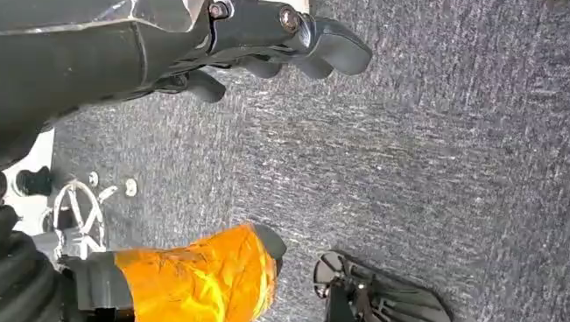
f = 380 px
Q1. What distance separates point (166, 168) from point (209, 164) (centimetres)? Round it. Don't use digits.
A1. Fifteen centimetres

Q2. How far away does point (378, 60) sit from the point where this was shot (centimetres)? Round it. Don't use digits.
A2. Sixty-four centimetres

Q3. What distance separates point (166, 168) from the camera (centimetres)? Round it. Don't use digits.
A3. Ninety-three centimetres

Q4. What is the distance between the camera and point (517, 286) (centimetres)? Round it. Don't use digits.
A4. Fifty-two centimetres

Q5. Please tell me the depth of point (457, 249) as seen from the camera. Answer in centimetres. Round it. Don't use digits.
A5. Fifty-six centimetres

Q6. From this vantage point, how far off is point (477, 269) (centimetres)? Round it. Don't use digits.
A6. Fifty-five centimetres

